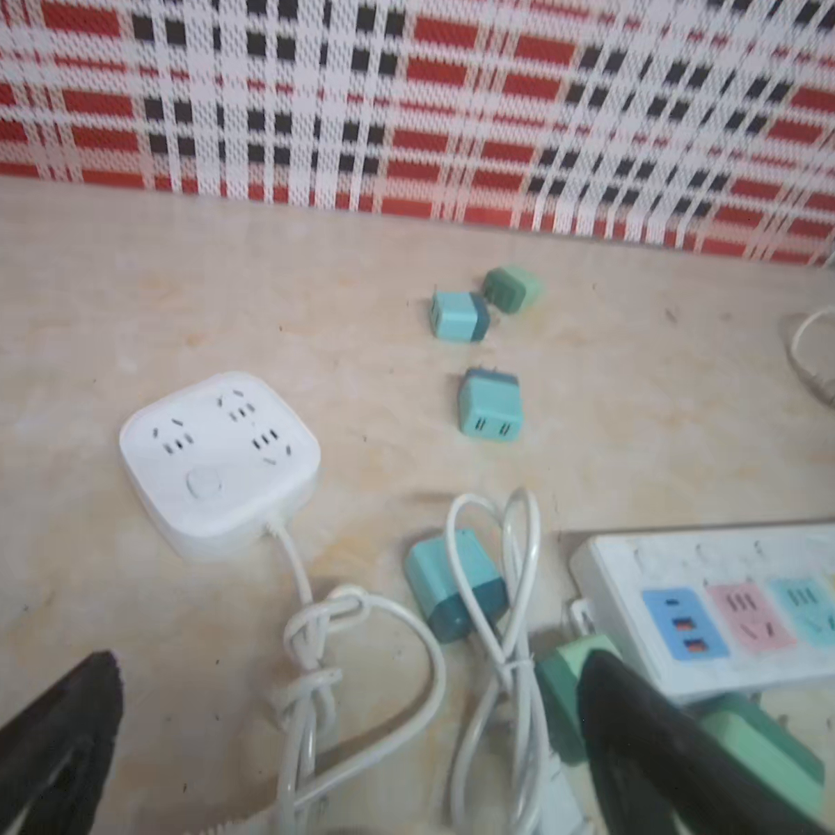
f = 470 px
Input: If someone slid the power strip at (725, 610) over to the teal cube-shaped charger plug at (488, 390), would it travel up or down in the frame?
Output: Up
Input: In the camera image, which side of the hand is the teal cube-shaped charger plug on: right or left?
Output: Right
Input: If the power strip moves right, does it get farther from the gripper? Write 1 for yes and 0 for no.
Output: 1
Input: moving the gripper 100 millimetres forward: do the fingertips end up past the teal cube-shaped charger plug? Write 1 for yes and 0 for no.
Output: 0
